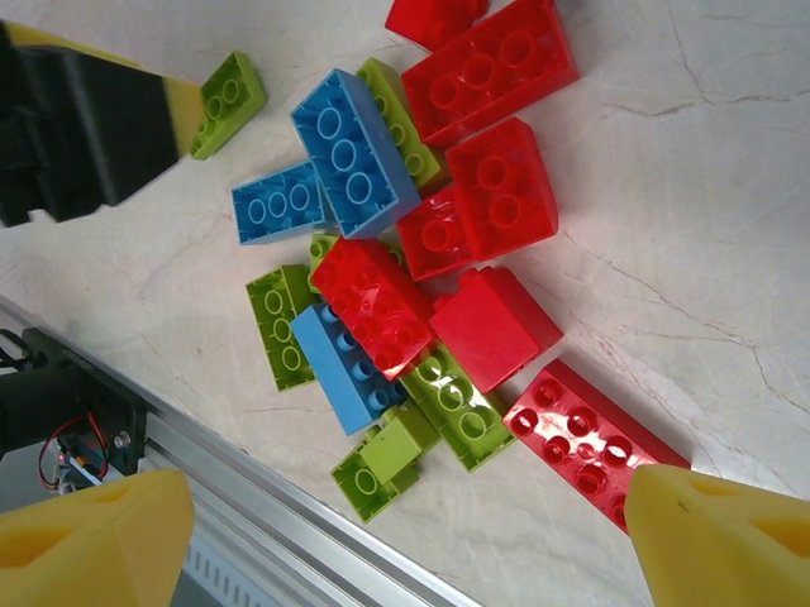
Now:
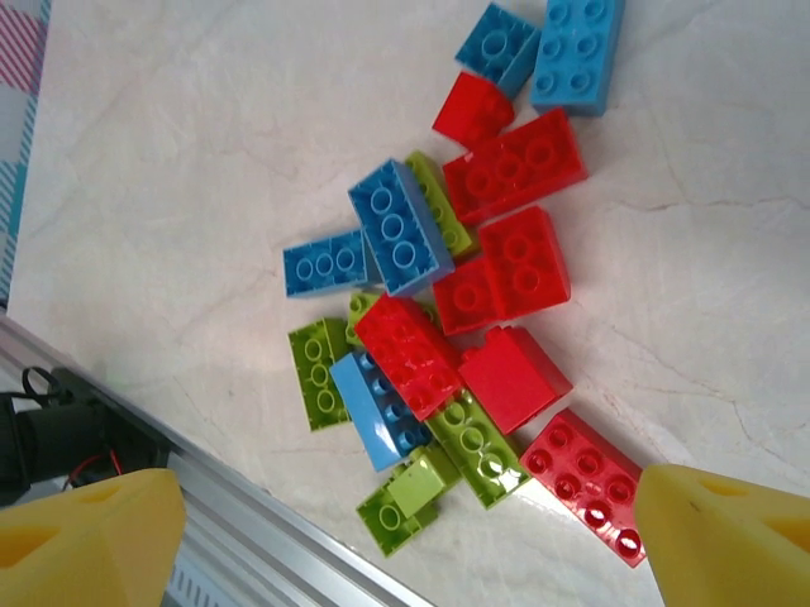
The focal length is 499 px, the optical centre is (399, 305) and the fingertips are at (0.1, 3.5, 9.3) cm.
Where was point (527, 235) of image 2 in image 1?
[505, 156]
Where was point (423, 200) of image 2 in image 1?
[380, 119]
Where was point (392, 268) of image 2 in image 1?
[348, 205]
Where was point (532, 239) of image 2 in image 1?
[510, 161]
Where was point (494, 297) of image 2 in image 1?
[467, 234]
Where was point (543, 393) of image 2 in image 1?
[526, 346]
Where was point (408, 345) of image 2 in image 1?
[370, 295]
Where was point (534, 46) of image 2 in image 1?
out of view
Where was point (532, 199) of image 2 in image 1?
[510, 110]
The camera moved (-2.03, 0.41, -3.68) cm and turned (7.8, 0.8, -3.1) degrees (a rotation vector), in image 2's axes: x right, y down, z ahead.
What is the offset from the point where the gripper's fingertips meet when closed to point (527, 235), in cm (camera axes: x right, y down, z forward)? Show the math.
In image 1: (505, 156)
Lens distortion: small
With the camera's turn undone = (505, 156) rotated by (-7.8, -0.8, 3.1) degrees = (501, 233)
Parallax in x = 501 - 527 = -26 px
Pixels from centre = 501 - 399 = 102 px
Depth = (focal length · move right - pixels from centre · move ahead) / parallax = (499 · (-2.03) - 102 · (-3.68)) / (-26) = (-1012.97 - (-375.36)) / (-26) = -637.61 / (-26) = 24.5 cm
Right of the camera = (x - centre x) · depth / focal length = (527 - 399) · 24.5 / 499 = 6.3 cm
Down from the camera = (y - centre y) · depth / focal length = (235 - 305) · 24.5 / 499 = -3.4 cm
Offset = (right, down, depth) - fingertips = (6.3, -3.4, 24.5) - (0.1, 3.5, 9.3) = (6.2, -6.9, 15.2) cm
If I closed now, would that point be between the fingertips? no
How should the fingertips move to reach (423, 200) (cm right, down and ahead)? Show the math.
In image 1: (380, 119)
Lens distortion: small
With the camera's turn undone = (380, 119) rotated by (-7.8, -0.8, 3.1) degrees = (382, 192)
Parallax in x = 382 - 423 = -41 px
Pixels from centre = 382 - 399 = -17 px
Depth = (focal length · move right - pixels from centre · move ahead) / parallax = (499 · (-2.03) - (-17) · (-3.68)) / (-41) = (-1012.97 - 62.56) / (-41) = -1075.53 / (-41) = 26.2 cm
Right of the camera = (x - centre x) · depth / focal length = (423 - 399) · 26.2 / 499 = 1.3 cm
Down from the camera = (y - centre y) · depth / focal length = (200 - 305) · 26.2 / 499 = -5.5 cm
Offset = (right, down, depth) - fingertips = (1.3, -5.5, 26.2) - (0.1, 3.5, 9.3) = (1.2, -9.0, 16.9) cm
If I closed now, would that point be between the fingertips? no
